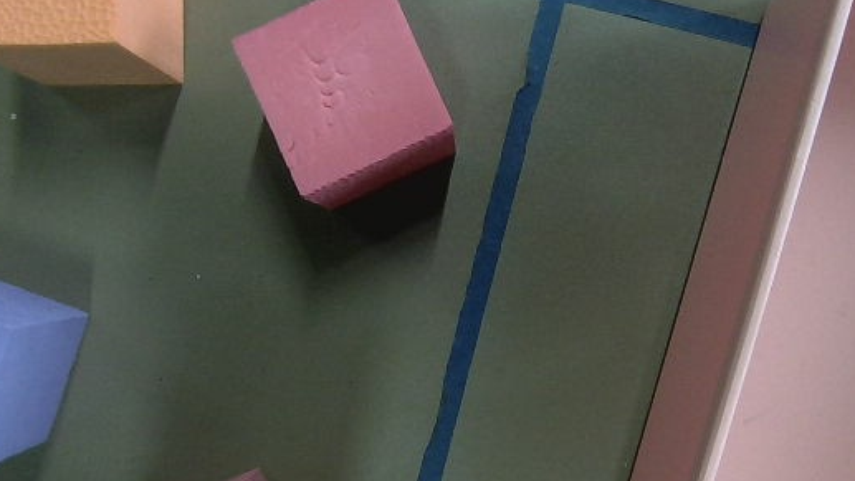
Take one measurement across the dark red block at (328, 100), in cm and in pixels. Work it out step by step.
Actual size ≈ 6.1 cm
Opposite edges: (270, 127), (424, 58)
Size in pixels = √((424 - 270)² + (127 - 58)²) = 169 px
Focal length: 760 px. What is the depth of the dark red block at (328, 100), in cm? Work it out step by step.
Distance = focal length · actual size / size in pixels = 760 · 6.1 / 169 = 27.4 cm
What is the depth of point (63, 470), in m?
0.341
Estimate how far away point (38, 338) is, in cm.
30.1
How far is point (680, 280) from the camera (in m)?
0.333
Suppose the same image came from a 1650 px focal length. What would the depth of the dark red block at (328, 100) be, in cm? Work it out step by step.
Distance = focal length · actual size / size in pixels = 1650 · 6.1 / 169 = 59.6 cm
